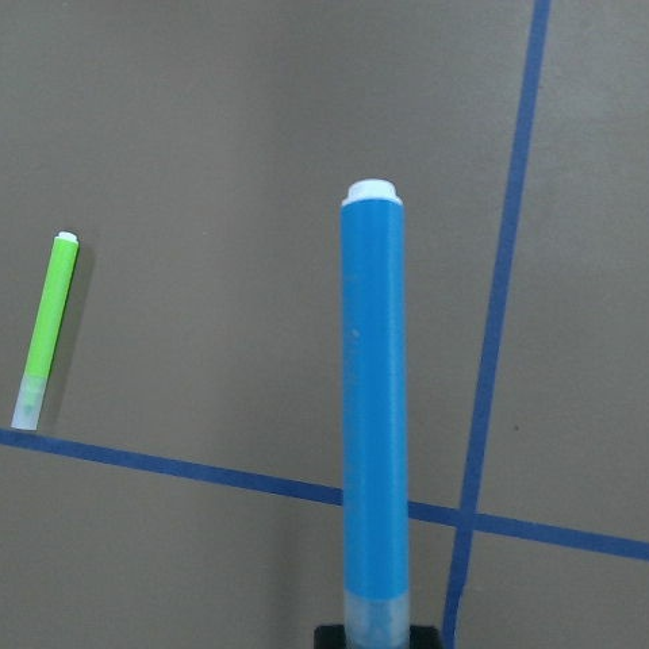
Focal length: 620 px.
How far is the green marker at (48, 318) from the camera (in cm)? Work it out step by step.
Actual size ≈ 13.1 cm
Opposite edges: (23, 428), (68, 233)
Apparent size = sqrt((68 - 23)^2 + (428 - 233)^2) = 200 px
Depth = focal length * actual size / apparent size = 620 * 13.1 / 200 = 40.6 cm
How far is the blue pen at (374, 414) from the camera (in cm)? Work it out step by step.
Actual size ≈ 1.4 cm
Opposite edges: (344, 414), (405, 414)
Apparent size = 405 - 344 = 61 px
Depth = focal length * actual size / apparent size = 620 * 1.4 / 61 = 14.2 cm
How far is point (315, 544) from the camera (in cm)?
37.5
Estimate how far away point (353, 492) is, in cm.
14.4
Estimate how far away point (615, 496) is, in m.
0.35
